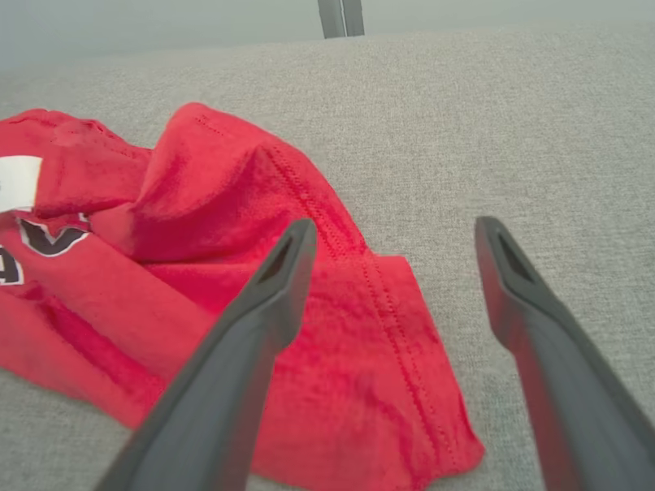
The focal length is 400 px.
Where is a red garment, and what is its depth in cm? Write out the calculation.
Position in the image: (116, 269)
Edges: (128, 424), (240, 120)
Size in pixels = sqrt((240 - 128)^2 + (424 - 120)^2) = 324 px
Physical size ≈ 13.4 cm
Distance = focal length * physical size / size in pixels = 400 * 13.4 / 324 = 16.5 cm
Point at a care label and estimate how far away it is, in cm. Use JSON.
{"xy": [5, 177], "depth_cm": 16.7}
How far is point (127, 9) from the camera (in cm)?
63.2
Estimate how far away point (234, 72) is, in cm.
34.4
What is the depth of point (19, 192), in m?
0.17
